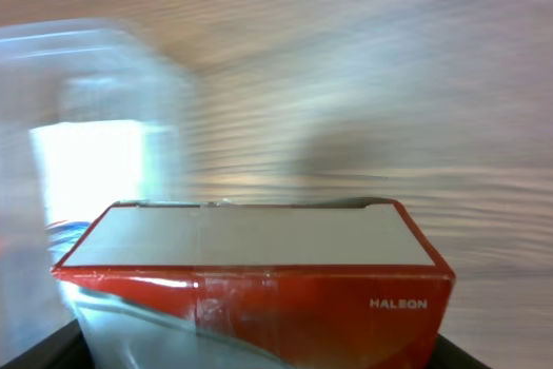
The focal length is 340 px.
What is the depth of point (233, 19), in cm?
27.9
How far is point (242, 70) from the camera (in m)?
0.283
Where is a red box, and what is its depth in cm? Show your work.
Location: (226, 291)
Edge pixels: (67, 291), (451, 288)
Span in pixels = √((451 - 67)² + (291 - 288)²) = 384 px
True span ≈ 6.5 cm
Depth = focal length · true span / span in pixels = 340 · 6.5 / 384 = 5.8 cm
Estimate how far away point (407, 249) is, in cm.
6.0
